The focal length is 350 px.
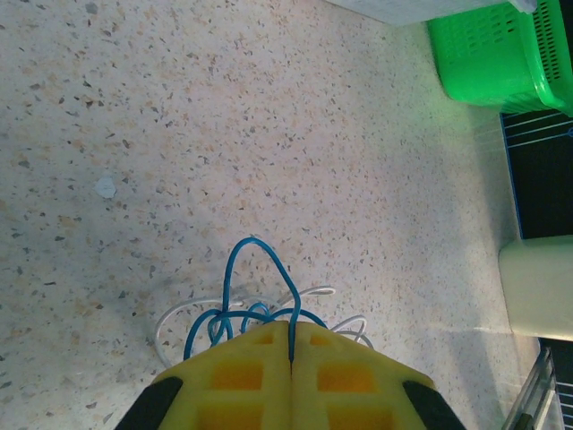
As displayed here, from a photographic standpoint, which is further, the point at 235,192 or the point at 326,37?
the point at 326,37

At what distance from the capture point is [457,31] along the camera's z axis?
365 mm

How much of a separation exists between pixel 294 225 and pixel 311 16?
14.9cm

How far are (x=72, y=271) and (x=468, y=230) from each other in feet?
1.327

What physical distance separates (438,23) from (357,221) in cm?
28.4

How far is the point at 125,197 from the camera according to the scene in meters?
0.135

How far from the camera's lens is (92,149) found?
5.08 inches

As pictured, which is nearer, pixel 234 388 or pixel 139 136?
pixel 234 388

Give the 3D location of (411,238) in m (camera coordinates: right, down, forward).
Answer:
(0.108, 0.021, 0.300)

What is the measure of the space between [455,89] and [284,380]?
1.368 feet

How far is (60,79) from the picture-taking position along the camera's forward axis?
12.4 cm

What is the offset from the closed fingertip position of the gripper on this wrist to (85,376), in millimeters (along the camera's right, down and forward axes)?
(-70, 21, 25)

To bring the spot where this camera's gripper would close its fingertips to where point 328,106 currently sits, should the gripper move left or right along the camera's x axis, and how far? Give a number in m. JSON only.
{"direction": "right", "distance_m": 0.027}

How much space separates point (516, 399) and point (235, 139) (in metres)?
0.503

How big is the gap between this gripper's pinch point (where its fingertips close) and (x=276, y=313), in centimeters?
8.9

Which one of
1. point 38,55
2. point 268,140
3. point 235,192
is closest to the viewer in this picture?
point 38,55

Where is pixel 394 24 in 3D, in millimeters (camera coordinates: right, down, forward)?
(101, -177, 323)

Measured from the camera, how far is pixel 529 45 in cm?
31.1

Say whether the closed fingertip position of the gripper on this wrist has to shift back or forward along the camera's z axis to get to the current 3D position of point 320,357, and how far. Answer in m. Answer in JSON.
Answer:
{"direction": "back", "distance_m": 0.021}

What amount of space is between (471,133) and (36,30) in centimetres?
48.1

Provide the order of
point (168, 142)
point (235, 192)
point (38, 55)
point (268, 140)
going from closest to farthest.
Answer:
point (38, 55), point (168, 142), point (235, 192), point (268, 140)

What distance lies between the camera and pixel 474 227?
42.1cm

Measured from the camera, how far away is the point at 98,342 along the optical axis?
0.399ft

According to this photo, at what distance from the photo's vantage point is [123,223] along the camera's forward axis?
133 millimetres

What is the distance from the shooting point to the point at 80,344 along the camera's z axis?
11.8cm

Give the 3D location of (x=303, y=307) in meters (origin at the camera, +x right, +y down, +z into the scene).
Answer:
(0.010, 0.052, 0.196)

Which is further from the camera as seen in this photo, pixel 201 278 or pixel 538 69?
pixel 538 69
